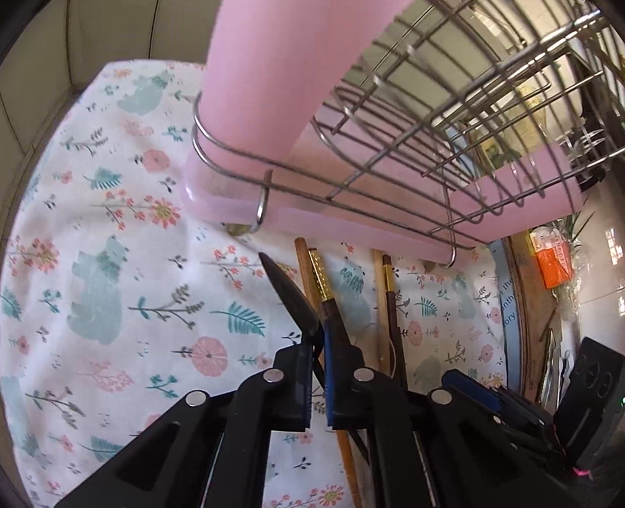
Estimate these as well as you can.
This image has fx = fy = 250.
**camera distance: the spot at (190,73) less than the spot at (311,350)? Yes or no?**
No.

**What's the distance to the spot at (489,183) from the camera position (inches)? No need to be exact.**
6

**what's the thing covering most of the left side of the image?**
It's a white fabric printed with flowers, leaves and bluish animal shapes.

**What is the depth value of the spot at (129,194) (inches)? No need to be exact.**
5

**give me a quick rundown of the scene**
A black gripper reaches in from the bottom over a white floral-print fabric, with some brushes or similar thin-handled tools by its fingers. Above it is a metal wire rack with pink pieces, and the right side has assorted clutter including a small orange packet.

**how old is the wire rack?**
Can't tell the rack's age from this photo.

